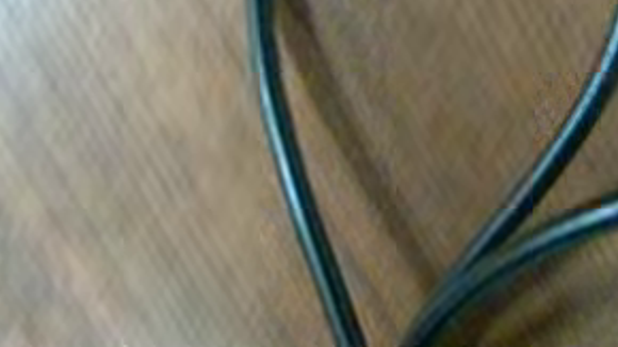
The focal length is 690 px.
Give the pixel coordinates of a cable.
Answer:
(261, 13)

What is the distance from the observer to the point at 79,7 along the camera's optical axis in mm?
97

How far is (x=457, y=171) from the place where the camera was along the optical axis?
9.2 cm

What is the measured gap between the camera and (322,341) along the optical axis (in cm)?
9.8

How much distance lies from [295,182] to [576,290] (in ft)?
0.14

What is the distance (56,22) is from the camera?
0.321ft

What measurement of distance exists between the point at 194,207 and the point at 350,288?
0.02 metres

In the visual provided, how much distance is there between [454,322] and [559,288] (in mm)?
15

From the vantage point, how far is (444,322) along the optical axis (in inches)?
3.50

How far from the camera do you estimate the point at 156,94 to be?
3.82 inches

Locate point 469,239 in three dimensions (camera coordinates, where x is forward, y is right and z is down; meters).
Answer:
(0.093, 0.022, 0.009)

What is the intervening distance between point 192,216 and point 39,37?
0.03 meters

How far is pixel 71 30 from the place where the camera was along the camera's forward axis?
0.320 ft

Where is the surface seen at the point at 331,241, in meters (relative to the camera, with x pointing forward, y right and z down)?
(0.096, 0.003, 0.009)

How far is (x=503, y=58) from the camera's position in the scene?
0.293ft
